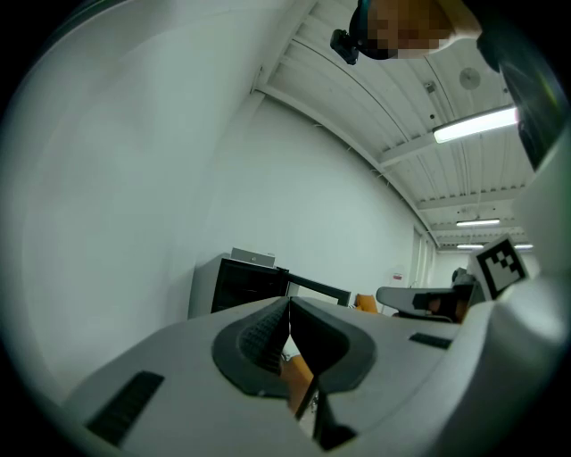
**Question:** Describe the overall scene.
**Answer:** A fisheye camera looks past dark gripper jaws into a room with plain white walls and a ribbed white ceiling with lit fixtures. A boxy object with a dark front stands beyond the jaws, and a black-and-white square marker is visible on the right. Part of a person's arm, with a pixelated patch over it, reaches in at the top right.

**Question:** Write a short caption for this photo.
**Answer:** Gripper's-eye view of a white-walled room

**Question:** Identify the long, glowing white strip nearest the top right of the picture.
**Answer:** It is a ceiling light fixture that is switched on.

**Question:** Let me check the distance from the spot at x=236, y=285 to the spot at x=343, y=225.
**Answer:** Approximately 1.25 m

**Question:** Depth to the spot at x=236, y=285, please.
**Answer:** Approximately 0.69 m

